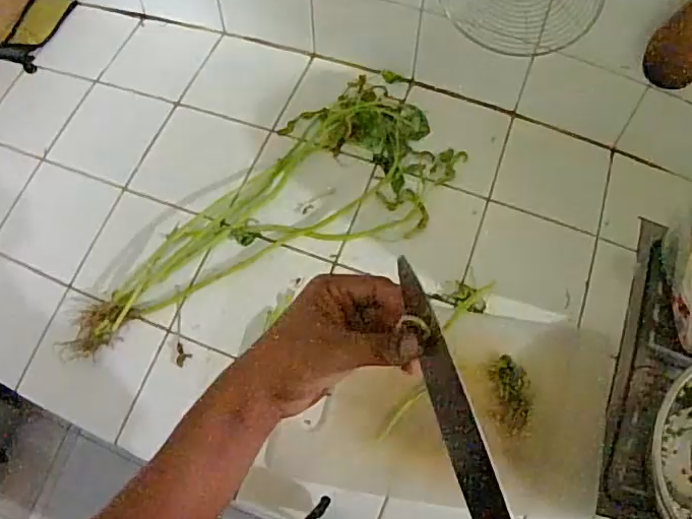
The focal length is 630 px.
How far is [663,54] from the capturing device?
64.2cm

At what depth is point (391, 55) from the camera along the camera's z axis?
33.91 inches

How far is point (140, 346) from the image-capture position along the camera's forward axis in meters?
0.722

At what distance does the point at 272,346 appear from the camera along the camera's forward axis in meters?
0.426

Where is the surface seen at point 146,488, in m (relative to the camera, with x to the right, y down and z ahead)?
(-0.141, 0.163, 0.410)

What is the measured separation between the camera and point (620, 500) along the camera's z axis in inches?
25.15

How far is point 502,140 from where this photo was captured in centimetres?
84.7

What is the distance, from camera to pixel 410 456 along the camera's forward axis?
2.189 ft

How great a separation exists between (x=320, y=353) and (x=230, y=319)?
33.9 cm

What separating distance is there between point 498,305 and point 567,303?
9.1 centimetres

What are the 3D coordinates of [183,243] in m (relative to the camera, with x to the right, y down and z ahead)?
(-0.203, -0.020, 0.771)

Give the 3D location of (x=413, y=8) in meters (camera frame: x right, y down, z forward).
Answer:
(0.087, -0.319, 0.755)

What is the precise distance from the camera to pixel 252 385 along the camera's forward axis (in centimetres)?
42.0

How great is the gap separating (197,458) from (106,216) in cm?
47.6

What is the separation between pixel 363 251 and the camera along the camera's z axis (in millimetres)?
776
